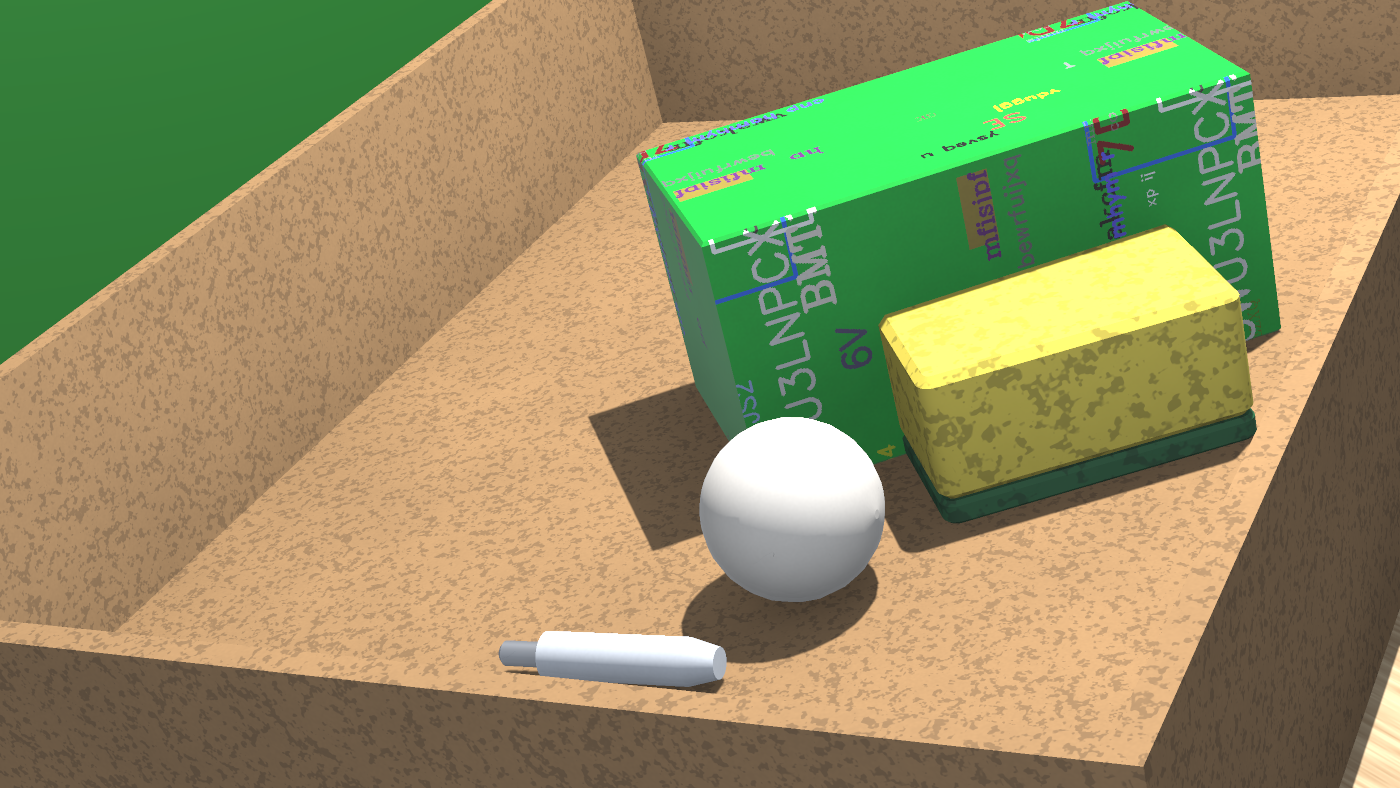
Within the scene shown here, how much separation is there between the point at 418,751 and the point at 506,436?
0.23 m

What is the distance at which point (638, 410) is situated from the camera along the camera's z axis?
58.3cm

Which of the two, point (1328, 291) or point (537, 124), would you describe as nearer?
point (1328, 291)

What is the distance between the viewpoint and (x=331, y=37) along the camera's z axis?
109.5cm

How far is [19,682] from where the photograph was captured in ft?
1.32

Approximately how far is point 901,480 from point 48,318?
656 mm

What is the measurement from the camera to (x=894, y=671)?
455 mm

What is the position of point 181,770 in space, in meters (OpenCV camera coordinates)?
(-0.092, 0.067, 0.396)

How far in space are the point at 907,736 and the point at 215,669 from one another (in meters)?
0.13

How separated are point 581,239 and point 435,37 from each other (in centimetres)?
45.8

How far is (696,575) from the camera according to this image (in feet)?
1.66

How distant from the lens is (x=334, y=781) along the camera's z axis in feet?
1.24

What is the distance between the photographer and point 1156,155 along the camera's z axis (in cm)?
51.4

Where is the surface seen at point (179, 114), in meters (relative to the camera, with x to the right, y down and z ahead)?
(-0.249, -0.134, 1.069)

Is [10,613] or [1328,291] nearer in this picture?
[1328,291]

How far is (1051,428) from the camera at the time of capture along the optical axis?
1.611 feet

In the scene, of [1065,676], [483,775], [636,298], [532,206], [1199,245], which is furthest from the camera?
[532,206]
